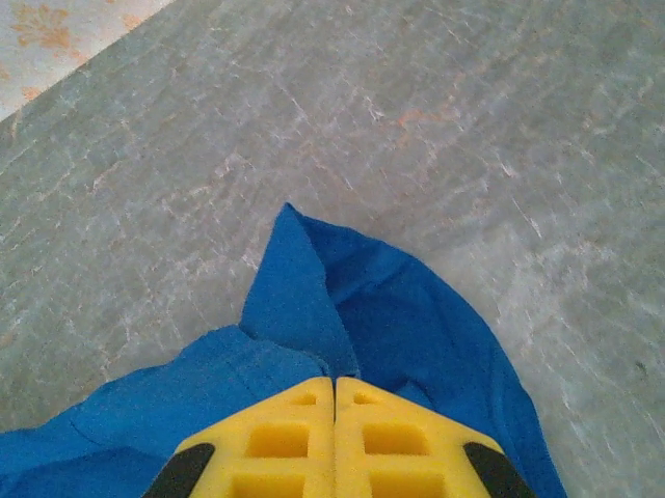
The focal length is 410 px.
[INFO] distance camera to pixel (333, 453): 0.062 m
[INFO] Euclidean distance pixel (273, 148) to pixel (496, 151): 0.164 m
[INFO] real distance pixel (635, 258) to pixel (507, 211): 0.073 m
[INFO] depth of pixel (597, 343): 0.220 m
[INFO] sensor-to-pixel (316, 238) distance: 0.254 m
[INFO] pixel (635, 258) distance from viewpoint: 0.225 m
[INFO] pixel (273, 148) camera range: 0.320 m
[INFO] straight-line distance pixel (333, 453) to pixel (597, 343): 0.215 m
